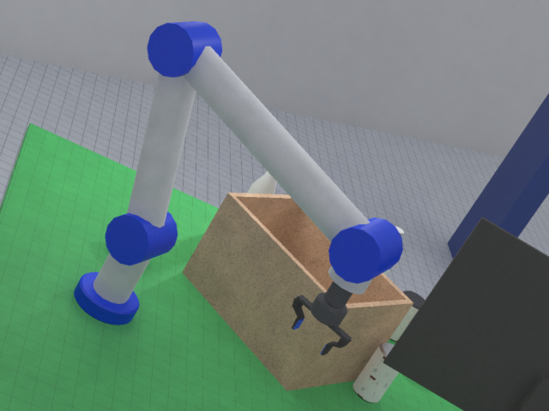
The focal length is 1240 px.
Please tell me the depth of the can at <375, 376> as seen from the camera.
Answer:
2.62m
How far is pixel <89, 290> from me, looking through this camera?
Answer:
2.40m
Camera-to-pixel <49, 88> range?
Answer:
4.97m
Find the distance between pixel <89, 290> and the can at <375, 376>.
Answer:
0.64m
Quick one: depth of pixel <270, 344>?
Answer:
2.55m
